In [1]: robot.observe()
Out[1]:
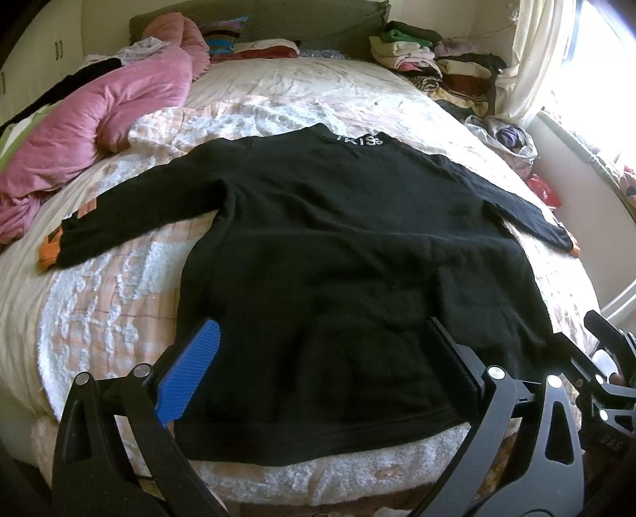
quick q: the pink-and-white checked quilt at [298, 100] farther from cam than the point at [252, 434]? yes
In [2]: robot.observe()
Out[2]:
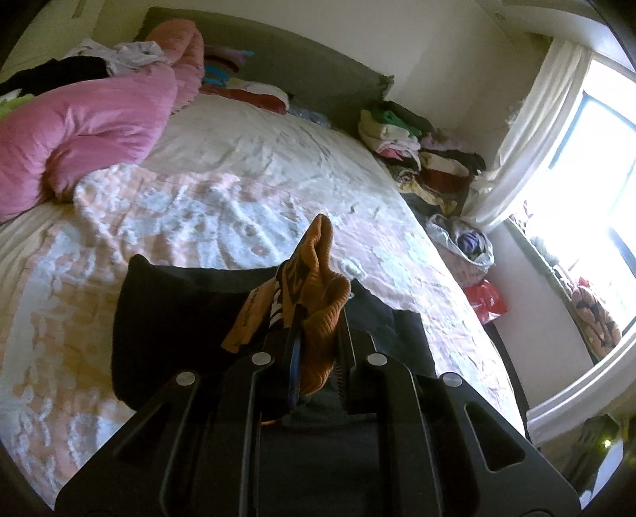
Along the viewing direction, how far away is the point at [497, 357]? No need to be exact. 48 cm or so.
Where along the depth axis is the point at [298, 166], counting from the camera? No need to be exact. Around 79 cm.
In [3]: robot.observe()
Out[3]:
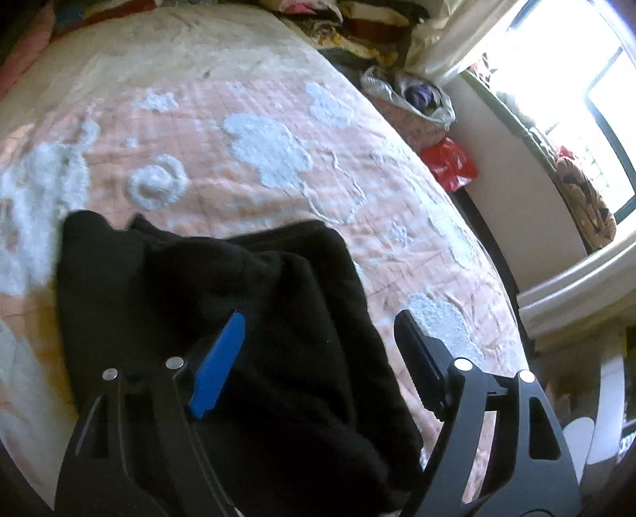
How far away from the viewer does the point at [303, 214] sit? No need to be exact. 23 cm or so.
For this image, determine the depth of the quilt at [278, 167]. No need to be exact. I'd estimate 25 cm.
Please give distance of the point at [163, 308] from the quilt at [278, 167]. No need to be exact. I get 18 cm.
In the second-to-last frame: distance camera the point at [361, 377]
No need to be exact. It's 7 cm away.
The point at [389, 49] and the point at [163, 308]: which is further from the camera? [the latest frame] The point at [389, 49] lies farther out.
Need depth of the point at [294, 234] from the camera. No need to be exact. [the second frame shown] Estimated at 48 cm.
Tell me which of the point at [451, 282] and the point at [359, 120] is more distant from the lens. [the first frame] The point at [359, 120] is further.
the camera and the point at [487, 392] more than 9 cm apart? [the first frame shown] no
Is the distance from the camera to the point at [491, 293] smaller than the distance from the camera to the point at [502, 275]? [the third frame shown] yes
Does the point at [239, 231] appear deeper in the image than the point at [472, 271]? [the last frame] no
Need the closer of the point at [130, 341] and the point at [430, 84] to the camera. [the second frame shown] The point at [130, 341] sits closer.
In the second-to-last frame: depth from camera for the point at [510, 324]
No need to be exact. It's roughly 129 cm from the lens.
